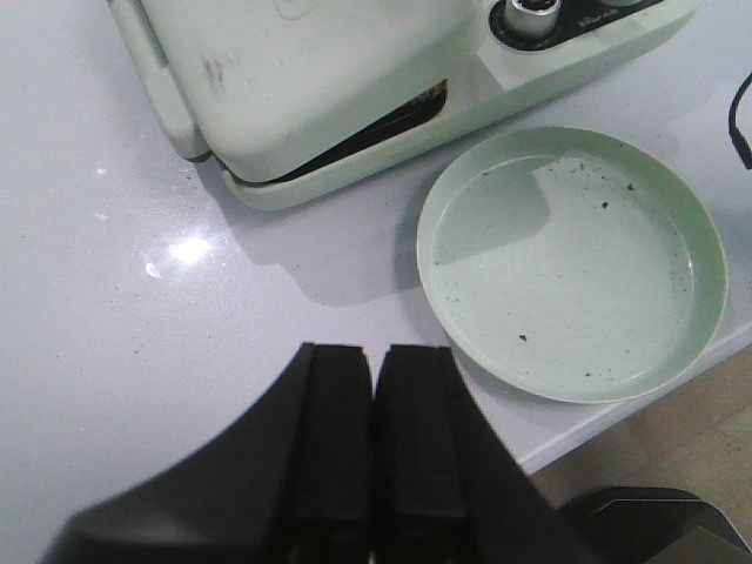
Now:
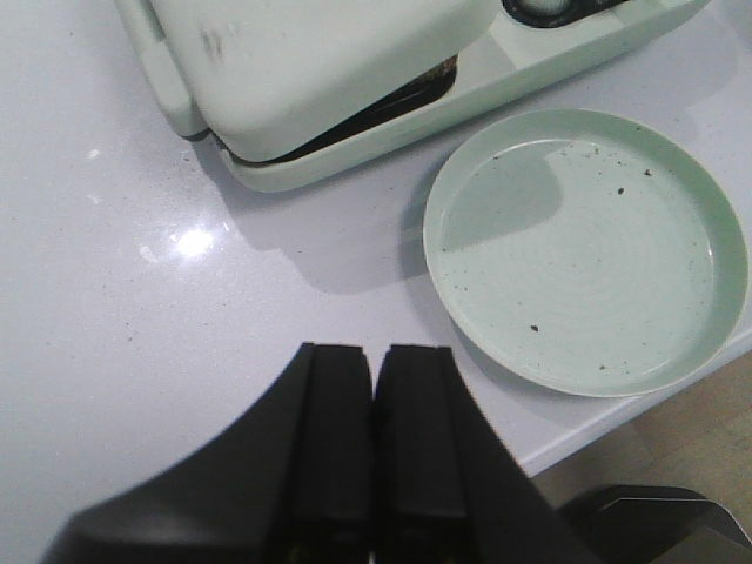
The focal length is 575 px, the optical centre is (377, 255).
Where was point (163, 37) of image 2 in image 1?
[167, 63]
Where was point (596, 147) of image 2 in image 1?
[581, 162]
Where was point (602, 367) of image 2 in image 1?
[587, 374]
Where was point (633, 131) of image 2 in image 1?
[616, 147]
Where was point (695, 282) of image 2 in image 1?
[675, 292]
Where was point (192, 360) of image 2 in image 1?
[196, 371]
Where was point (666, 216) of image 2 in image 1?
[648, 229]
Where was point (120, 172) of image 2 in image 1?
[124, 190]
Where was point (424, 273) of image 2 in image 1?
[417, 285]
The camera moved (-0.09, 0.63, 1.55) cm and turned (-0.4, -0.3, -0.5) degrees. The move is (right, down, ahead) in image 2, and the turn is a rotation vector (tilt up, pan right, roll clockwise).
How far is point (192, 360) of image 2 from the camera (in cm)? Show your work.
Same point in image 1: (196, 371)
Lens distortion: small
With the camera's turn undone = (196, 371) rotated by (0.4, 0.3, 0.5) degrees = (199, 365)
Shift in x = 199 - 192 = 7 px, too small to triangulate
Estimated depth ≈ 33.2 cm
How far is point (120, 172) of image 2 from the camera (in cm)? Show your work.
Same point in image 1: (124, 190)
Lens distortion: small
With the camera's turn undone = (124, 190) rotated by (0.4, 0.3, 0.5) degrees = (128, 184)
Shift in y = 184 - 172 = 12 px
Pixels from centre = 184 - 255 = -71 px
Depth = (focal length * move down - pixels from centre * move ahead) / shift = (575 * 0.63 - (-71) * 1.55) / 12 = (362.25 - (-110.05)) / 12 = 472.3 / 12 = 39.4 cm
